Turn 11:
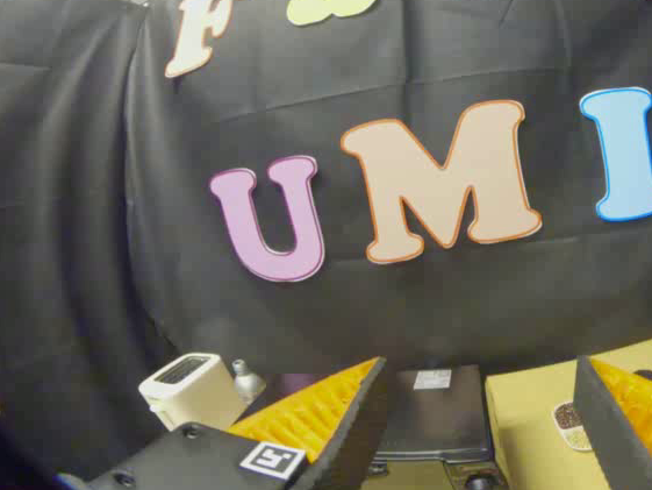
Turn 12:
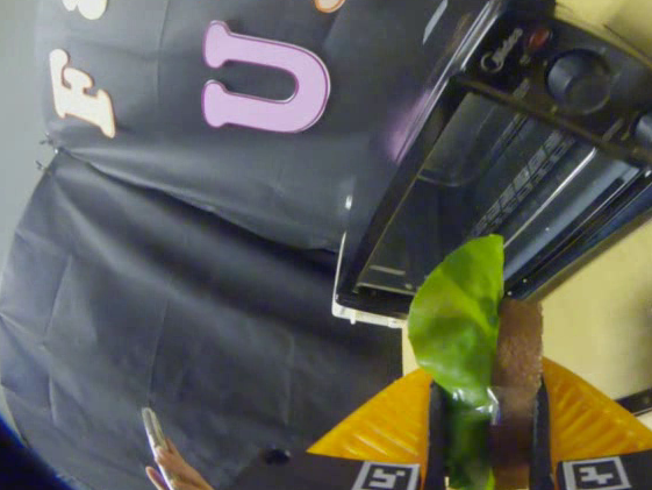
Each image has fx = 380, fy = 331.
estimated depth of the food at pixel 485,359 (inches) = 4.0
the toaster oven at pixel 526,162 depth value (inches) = 13.0
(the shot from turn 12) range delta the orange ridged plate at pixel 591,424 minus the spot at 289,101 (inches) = -27.8
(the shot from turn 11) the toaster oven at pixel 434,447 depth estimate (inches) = 13.7
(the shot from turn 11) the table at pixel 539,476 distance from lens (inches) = 16.1
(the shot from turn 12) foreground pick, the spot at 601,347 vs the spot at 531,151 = spot at 601,347
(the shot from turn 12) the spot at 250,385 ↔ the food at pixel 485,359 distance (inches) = 42.3
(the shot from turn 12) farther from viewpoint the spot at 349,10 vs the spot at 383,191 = spot at 349,10
